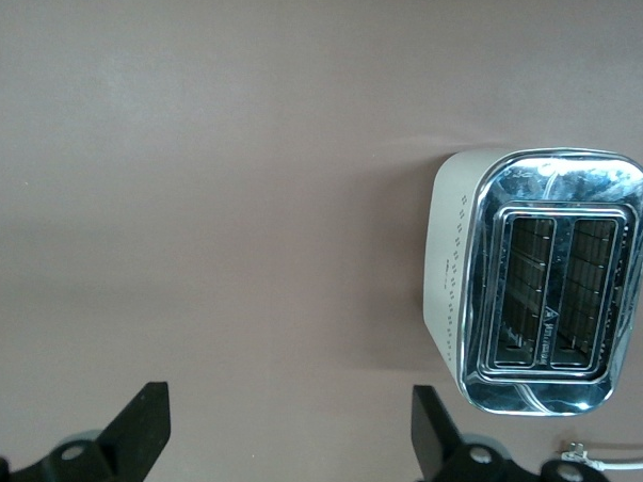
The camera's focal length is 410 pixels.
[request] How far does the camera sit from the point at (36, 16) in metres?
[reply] 0.487
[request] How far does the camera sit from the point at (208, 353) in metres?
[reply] 0.575
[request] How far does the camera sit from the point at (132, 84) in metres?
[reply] 0.501
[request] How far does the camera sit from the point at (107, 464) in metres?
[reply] 0.108
